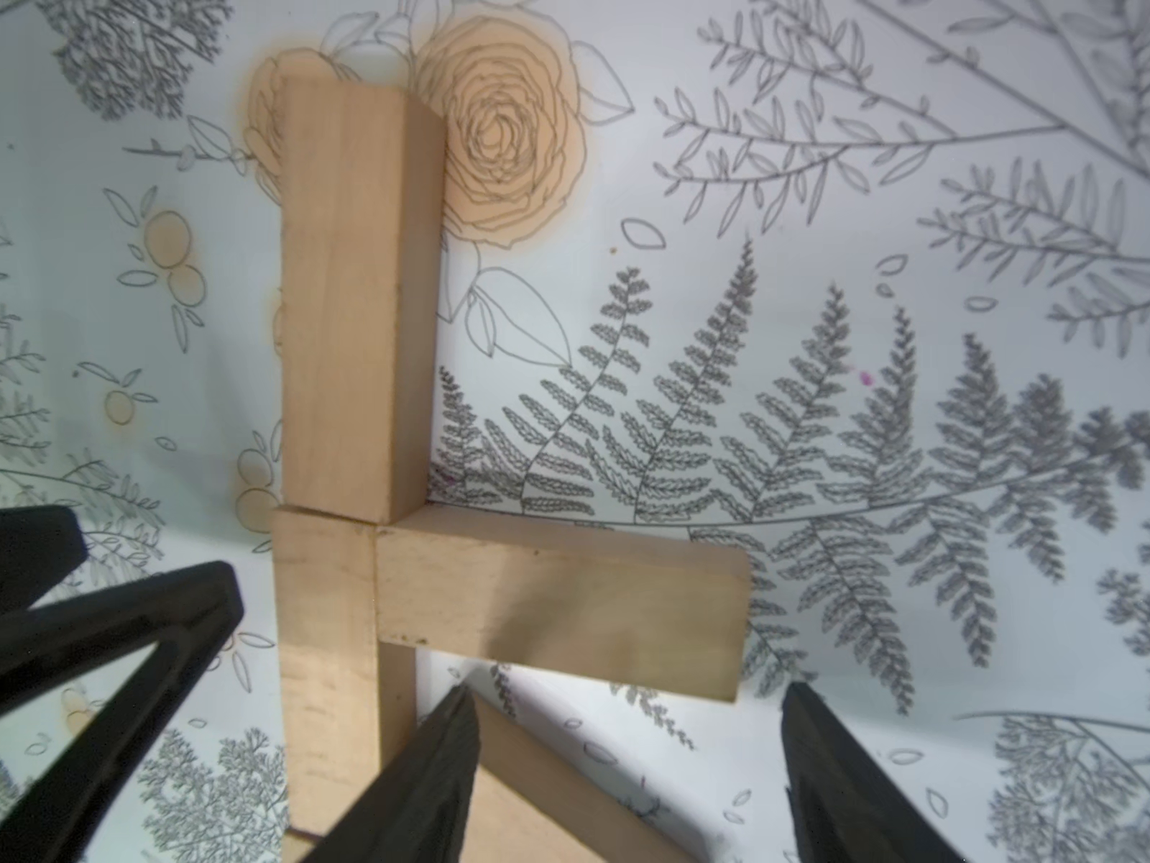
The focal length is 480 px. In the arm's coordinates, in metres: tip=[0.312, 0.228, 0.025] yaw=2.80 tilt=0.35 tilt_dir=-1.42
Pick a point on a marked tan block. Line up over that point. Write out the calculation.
Marked tan block: at (364, 139)
Going straight down, the gripper lands at: (627, 704)
Error right in the picture: about -0.048 m
Error up in the picture: about 0.100 m
Picture right, in the arm's axes = (cos(yaw), sin(yaw)) = (cos(2.80), sin(2.80)) = (-0.942, 0.335)
Picture up, in the arm's axes = (-sin(yaw), cos(yaw)) = (-0.335, -0.942)
Move = error right * picture right + error up * picture up = -0.048 * (-0.942, 0.335) + 0.100 * (-0.335, -0.942) = (0.012, -0.110) m
Goal = tip + move = (0.312, 0.228) + (0.012, -0.110) = (0.324, 0.118) m
Length of the move = sqrt(0.012^2 + (-0.110)^2) = 0.111 m
Lined up already (within 0.02 m)? 0.111 >= 0.02, so no
